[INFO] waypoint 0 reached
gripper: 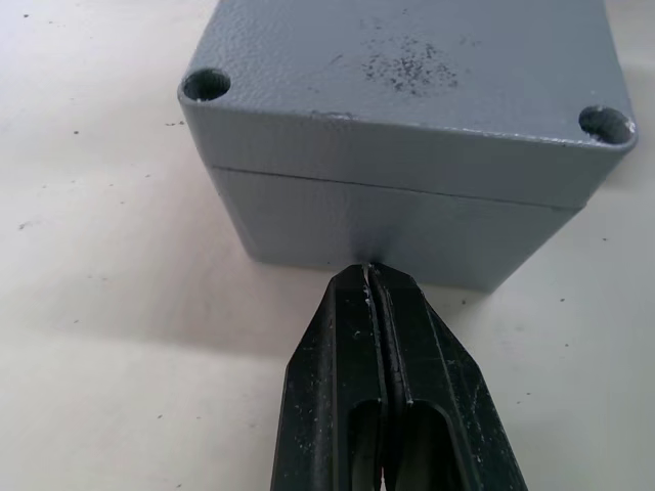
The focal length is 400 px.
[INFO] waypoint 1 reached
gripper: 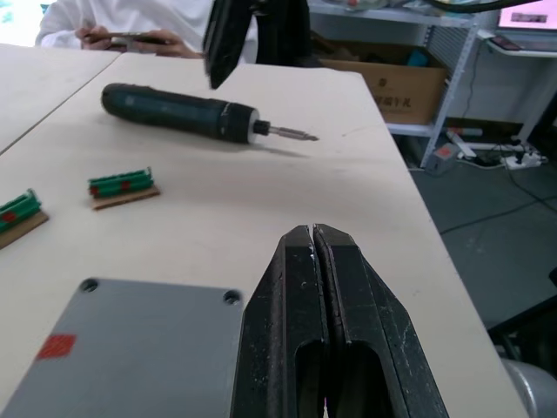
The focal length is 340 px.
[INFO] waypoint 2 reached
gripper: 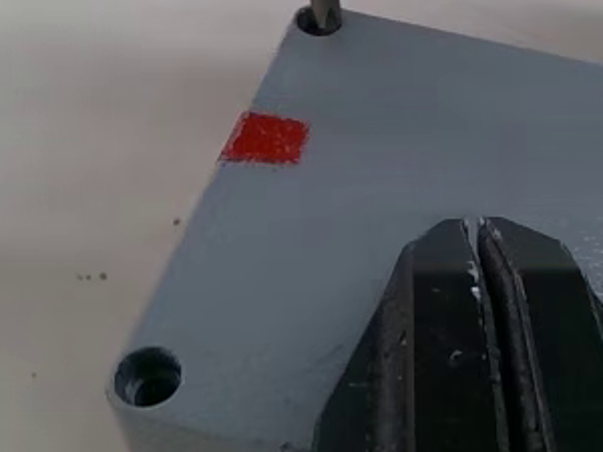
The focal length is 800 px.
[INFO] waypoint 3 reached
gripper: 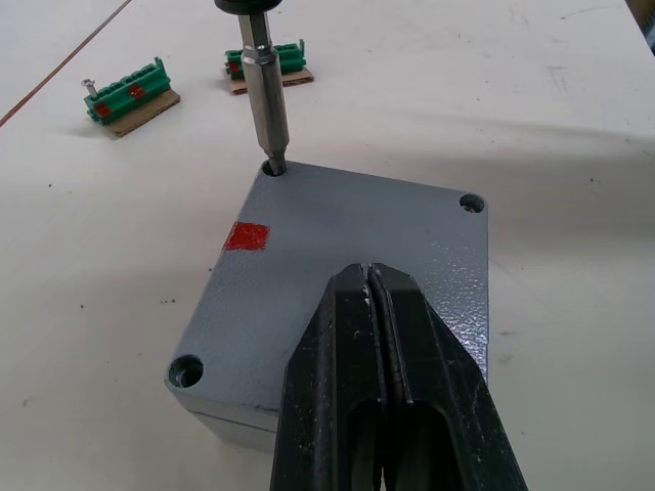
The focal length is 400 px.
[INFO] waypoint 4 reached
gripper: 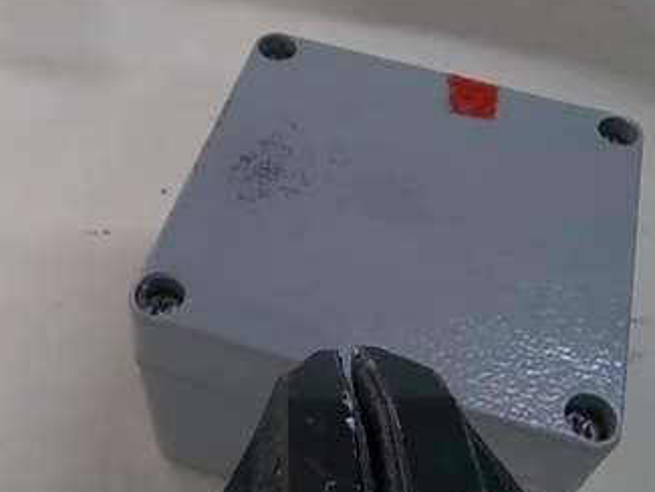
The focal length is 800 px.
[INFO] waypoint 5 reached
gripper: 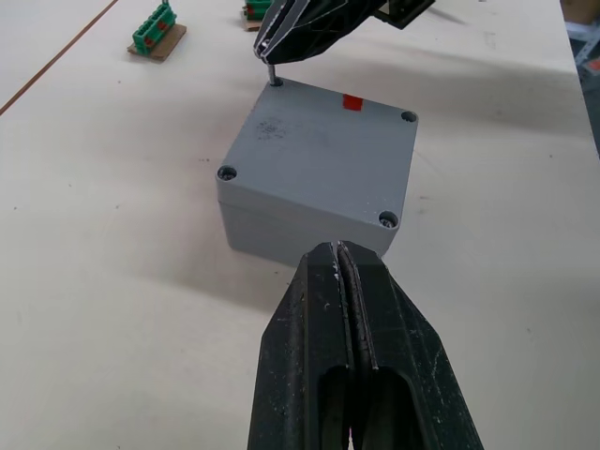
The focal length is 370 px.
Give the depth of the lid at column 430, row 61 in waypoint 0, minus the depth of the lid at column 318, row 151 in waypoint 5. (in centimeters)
-9.1 cm

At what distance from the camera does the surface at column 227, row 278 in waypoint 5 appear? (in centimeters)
18.3 cm

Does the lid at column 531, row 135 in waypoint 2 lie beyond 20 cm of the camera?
no

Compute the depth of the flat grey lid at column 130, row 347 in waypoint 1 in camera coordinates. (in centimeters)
12.7 cm

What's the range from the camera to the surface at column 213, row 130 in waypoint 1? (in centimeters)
34.8 cm

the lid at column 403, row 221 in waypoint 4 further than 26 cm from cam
no

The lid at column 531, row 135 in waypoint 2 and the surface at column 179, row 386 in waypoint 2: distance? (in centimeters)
6.1 cm

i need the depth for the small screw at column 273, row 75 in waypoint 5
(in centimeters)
17.7 cm

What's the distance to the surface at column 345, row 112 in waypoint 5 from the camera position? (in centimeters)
17.1 cm

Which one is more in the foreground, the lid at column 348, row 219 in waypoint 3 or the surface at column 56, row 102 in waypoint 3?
the lid at column 348, row 219 in waypoint 3

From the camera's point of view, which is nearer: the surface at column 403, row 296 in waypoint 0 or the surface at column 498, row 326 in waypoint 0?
the surface at column 403, row 296 in waypoint 0

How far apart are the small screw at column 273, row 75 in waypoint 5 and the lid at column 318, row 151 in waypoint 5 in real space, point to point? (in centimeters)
5.0 cm

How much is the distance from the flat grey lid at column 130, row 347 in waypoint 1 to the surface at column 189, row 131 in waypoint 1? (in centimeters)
27.1 cm

